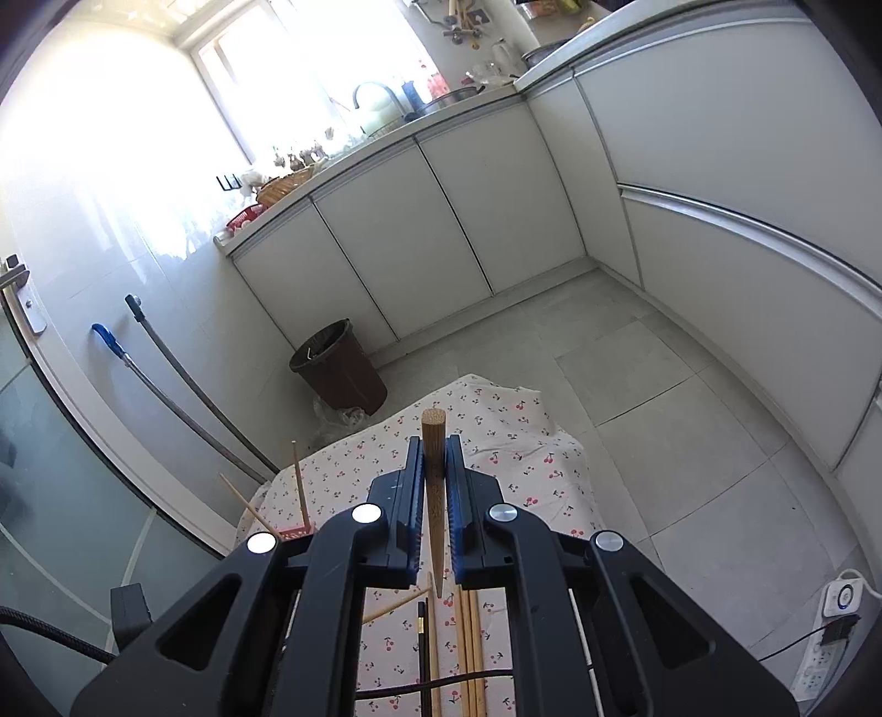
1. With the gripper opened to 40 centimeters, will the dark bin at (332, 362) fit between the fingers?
Yes
